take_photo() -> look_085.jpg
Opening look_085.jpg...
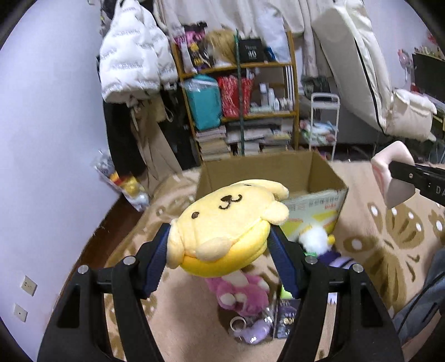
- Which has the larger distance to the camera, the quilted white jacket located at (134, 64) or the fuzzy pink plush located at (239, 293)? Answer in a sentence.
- Ranking the quilted white jacket located at (134, 64) and the fuzzy pink plush located at (239, 293) by depth, the farther comes out as the quilted white jacket.
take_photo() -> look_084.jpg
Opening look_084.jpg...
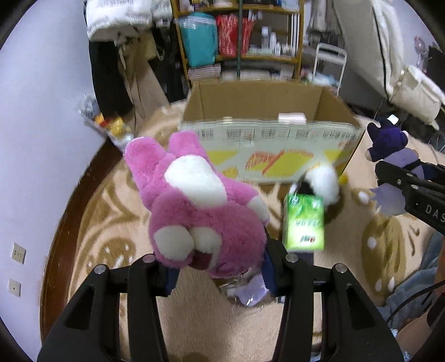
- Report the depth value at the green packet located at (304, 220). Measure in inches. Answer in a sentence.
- The camera sees the green packet located at (304, 220) at a depth of 7.5 inches.
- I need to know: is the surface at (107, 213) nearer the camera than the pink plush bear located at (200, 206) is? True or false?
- False.
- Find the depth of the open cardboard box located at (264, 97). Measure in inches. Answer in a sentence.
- The distance from the camera to the open cardboard box located at (264, 97) is 11.0 inches.
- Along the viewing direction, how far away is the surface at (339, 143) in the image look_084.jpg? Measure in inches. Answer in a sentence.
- The surface at (339, 143) in the image look_084.jpg appears at a camera distance of 7.2 inches.
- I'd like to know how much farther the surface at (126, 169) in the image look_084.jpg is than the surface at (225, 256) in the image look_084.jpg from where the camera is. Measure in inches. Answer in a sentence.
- Along the optical axis, the surface at (126, 169) in the image look_084.jpg is offset behind the surface at (225, 256) in the image look_084.jpg by 9.6 inches.
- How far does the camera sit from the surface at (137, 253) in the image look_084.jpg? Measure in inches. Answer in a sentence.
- From where the picture was taken, the surface at (137, 253) in the image look_084.jpg is about 8.4 inches away.
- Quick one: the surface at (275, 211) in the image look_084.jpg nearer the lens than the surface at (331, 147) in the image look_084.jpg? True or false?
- False.
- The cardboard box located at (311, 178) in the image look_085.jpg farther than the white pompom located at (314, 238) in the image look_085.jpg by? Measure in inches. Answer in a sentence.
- The range offset of the cardboard box located at (311, 178) in the image look_085.jpg beyond the white pompom located at (314, 238) in the image look_085.jpg is 4.6 inches.
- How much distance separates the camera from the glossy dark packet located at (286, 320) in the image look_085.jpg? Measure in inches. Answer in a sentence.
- The estimated depth of the glossy dark packet located at (286, 320) in the image look_085.jpg from the camera is 6.4 inches.
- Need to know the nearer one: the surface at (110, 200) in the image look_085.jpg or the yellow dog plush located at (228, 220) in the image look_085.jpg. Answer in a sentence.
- Of the surface at (110, 200) in the image look_085.jpg and the yellow dog plush located at (228, 220) in the image look_085.jpg, nearest the camera position is the yellow dog plush located at (228, 220) in the image look_085.jpg.
